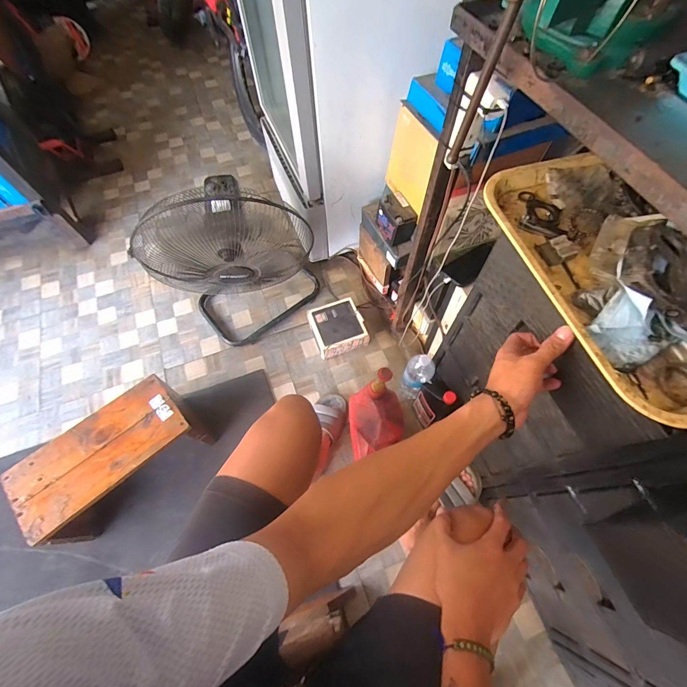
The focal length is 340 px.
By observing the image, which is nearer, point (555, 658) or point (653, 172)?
point (653, 172)

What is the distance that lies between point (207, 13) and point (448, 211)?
5.639 feet

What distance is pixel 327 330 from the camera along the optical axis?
3.919 ft

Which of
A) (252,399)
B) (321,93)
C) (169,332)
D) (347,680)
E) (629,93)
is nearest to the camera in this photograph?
(629,93)

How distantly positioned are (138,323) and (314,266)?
0.697 meters

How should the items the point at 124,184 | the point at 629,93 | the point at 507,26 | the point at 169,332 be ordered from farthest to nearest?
the point at 124,184 > the point at 169,332 > the point at 629,93 > the point at 507,26

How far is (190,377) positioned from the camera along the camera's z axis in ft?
3.879

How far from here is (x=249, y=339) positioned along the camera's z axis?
124.4 cm

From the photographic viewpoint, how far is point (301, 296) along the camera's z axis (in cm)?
132.8

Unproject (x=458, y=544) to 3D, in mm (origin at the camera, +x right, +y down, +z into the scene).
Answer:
(149, 262, 440)

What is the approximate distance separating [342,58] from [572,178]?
0.630 meters

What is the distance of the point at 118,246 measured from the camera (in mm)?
1491

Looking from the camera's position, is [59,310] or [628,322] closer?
[628,322]

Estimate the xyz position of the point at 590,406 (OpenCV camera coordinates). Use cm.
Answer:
(31.9, 8.1, 43.8)

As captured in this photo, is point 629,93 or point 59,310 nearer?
point 629,93

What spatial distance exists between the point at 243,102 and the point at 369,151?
1.085 metres

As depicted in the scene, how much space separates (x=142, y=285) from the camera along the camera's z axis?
1.342 metres

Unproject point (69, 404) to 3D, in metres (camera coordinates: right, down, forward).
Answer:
(-0.904, 0.200, 1.115)

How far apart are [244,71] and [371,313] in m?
1.337

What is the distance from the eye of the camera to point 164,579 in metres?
0.230

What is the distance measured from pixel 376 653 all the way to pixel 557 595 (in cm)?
56.8

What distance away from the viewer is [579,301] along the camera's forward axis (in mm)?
378

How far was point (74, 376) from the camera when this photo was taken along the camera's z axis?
46.04 inches
